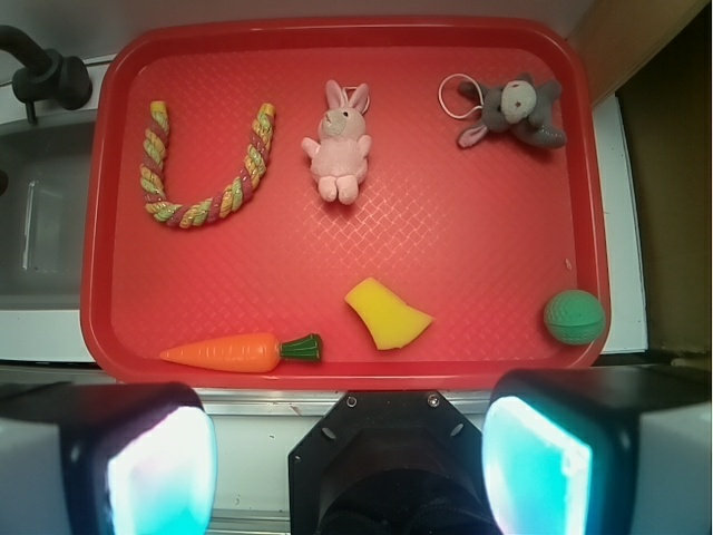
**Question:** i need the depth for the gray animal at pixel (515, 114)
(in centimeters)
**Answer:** About 26.1 cm from the camera.

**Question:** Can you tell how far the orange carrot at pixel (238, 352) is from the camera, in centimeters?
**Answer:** I'd estimate 25.9 cm.

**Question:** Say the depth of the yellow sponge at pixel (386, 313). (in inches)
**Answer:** That's 10.2 in.

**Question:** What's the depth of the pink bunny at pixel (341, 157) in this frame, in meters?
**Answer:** Depth: 0.263 m.

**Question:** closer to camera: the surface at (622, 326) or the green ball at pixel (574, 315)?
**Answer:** The green ball at pixel (574, 315) is the nearer one.

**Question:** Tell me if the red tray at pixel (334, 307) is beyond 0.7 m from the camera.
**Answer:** no

